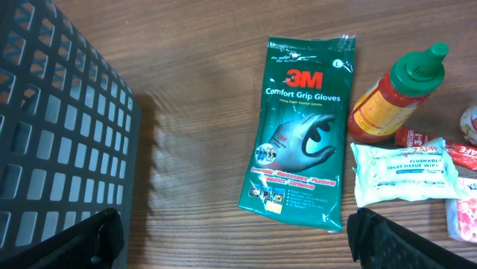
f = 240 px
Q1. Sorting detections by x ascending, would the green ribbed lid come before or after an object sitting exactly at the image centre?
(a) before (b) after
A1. b

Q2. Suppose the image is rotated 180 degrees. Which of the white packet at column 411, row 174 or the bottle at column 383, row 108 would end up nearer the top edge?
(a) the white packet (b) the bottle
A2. a

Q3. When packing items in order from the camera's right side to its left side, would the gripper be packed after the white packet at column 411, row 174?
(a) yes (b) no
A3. a

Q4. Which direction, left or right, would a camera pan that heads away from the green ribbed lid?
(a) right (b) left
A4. b

